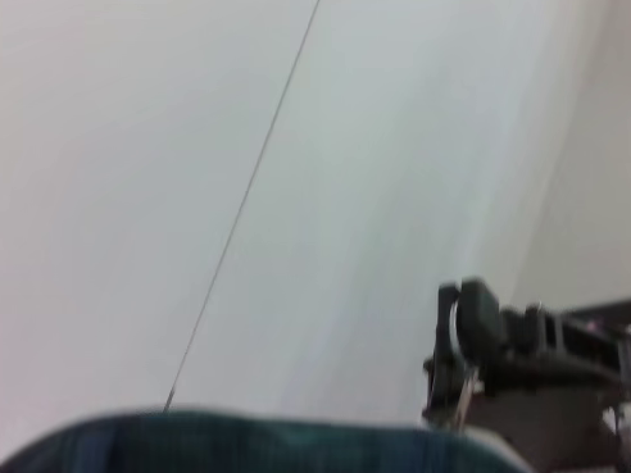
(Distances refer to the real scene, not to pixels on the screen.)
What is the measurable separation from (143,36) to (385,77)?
1.255ft

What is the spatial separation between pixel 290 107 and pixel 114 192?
0.220m

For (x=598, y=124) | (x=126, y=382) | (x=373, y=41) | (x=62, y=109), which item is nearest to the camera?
(x=62, y=109)

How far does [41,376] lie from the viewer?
1.831 ft

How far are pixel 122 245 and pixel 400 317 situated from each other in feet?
1.920

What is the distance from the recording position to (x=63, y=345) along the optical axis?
22.29 inches

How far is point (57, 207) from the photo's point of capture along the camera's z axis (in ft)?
1.718

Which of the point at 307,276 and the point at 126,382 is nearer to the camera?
the point at 126,382

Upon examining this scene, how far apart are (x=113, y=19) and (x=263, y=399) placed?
1.490 ft

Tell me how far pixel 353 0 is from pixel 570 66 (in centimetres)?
86.2

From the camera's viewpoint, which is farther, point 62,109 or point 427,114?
point 427,114

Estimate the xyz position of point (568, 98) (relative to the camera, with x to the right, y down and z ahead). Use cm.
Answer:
(50.3, -27.6, 154.7)

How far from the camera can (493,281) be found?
4.736 ft

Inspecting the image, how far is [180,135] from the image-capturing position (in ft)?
1.986

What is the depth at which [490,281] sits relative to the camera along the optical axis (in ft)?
4.688

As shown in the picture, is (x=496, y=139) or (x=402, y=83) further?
(x=496, y=139)

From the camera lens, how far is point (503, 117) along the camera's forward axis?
48.85 inches

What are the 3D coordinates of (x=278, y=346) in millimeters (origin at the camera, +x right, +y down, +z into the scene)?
(-39, 117, 834)

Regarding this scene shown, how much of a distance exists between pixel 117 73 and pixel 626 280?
1.257 m

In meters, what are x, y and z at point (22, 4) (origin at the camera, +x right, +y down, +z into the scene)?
(-0.170, -0.135, 0.456)

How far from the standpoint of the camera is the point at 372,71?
0.838 metres

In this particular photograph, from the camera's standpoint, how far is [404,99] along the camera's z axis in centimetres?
92.5

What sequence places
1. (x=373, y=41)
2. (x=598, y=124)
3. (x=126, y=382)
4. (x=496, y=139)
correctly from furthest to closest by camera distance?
(x=598, y=124), (x=496, y=139), (x=373, y=41), (x=126, y=382)
